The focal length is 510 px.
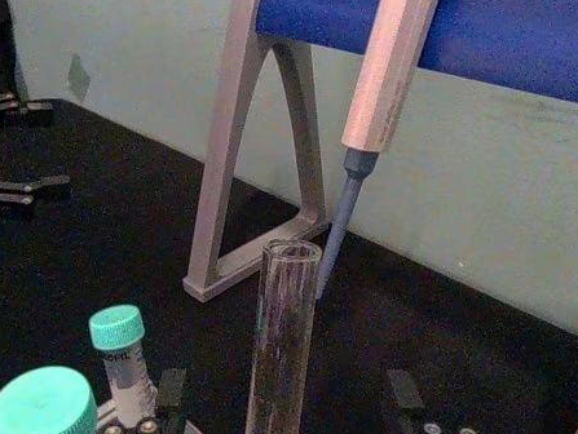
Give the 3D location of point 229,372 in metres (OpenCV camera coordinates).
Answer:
(-0.041, 0.107, 0.347)

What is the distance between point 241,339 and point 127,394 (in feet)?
0.543

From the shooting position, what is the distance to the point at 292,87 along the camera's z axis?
0.406 metres

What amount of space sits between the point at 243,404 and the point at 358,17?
0.811 ft

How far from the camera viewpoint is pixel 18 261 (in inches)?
17.28

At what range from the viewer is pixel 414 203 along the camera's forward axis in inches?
17.94

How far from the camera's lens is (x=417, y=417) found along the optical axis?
0.486ft

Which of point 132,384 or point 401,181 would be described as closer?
point 132,384

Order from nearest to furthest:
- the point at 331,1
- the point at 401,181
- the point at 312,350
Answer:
the point at 331,1
the point at 312,350
the point at 401,181

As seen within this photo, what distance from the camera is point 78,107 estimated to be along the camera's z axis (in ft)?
2.559

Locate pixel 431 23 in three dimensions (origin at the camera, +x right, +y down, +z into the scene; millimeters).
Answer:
(72, -98, 263)

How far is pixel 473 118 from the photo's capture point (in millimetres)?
393

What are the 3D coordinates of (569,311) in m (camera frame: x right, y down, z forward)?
(0.216, 0.073, 0.400)

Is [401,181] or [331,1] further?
[401,181]

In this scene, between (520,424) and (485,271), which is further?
(485,271)

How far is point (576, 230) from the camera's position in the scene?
37.5cm

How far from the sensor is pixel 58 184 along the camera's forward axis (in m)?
0.329

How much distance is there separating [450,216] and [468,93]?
103mm

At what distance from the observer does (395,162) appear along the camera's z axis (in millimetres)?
453

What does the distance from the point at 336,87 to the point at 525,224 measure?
19.6 cm

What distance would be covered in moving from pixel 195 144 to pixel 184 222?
15.8cm

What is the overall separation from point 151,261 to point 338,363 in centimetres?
19.2

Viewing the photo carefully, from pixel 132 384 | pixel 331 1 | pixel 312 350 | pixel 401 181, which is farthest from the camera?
pixel 401 181
